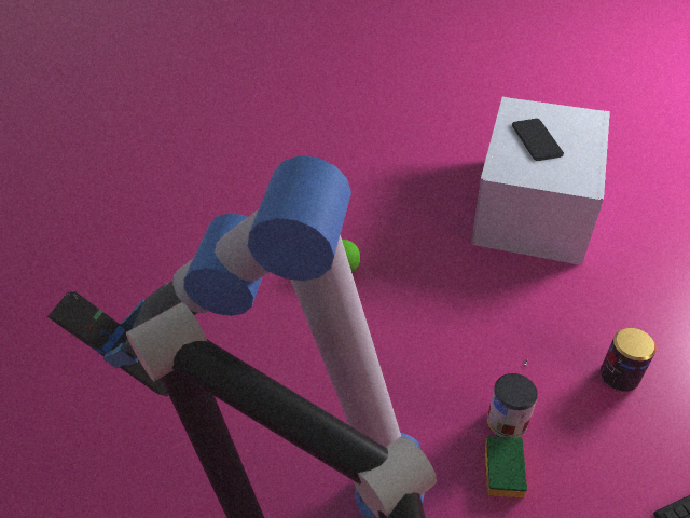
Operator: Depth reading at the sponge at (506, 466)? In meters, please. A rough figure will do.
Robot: 1.1 m
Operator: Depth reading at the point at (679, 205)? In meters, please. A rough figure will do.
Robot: 1.6 m
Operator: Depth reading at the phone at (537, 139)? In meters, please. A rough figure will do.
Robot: 1.5 m
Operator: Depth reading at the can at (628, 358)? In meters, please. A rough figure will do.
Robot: 1.2 m
